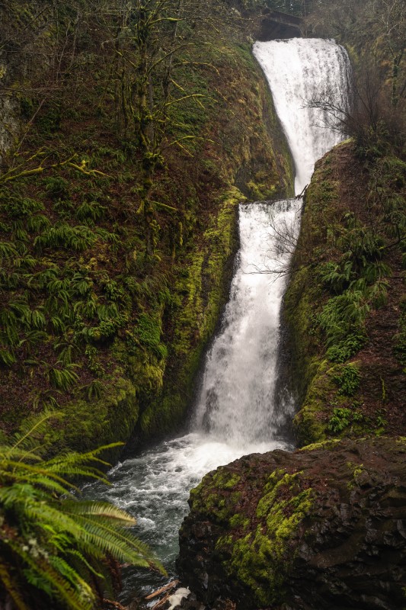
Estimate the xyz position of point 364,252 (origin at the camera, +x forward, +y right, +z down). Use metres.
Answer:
(9.73, 4.20, -1.36)

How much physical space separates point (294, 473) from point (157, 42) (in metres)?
13.3

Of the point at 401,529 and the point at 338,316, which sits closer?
the point at 401,529

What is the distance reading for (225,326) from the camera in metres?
12.2

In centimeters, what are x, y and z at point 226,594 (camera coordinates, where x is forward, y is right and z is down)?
(425, 27, 329)

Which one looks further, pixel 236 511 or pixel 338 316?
pixel 338 316

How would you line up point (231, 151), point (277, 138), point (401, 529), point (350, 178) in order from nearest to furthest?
point (401, 529) < point (350, 178) < point (231, 151) < point (277, 138)

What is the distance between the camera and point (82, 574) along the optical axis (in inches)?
95.1

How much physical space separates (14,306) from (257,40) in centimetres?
3116

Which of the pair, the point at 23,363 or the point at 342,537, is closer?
the point at 342,537

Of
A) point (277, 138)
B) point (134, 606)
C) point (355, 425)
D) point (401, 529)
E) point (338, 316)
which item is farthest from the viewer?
point (277, 138)

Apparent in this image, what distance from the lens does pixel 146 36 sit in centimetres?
1048

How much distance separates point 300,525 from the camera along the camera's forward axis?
397cm

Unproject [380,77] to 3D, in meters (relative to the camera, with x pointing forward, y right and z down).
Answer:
(20.81, 9.88, -12.66)

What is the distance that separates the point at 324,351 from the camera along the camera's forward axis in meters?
9.12

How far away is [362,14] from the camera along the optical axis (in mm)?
29062

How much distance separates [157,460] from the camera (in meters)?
9.20

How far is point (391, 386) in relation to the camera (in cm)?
743

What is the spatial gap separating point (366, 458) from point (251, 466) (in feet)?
5.52

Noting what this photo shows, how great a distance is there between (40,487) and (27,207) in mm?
9045

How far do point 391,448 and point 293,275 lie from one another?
817 cm

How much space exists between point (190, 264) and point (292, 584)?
9885 millimetres

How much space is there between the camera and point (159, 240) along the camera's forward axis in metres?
12.2
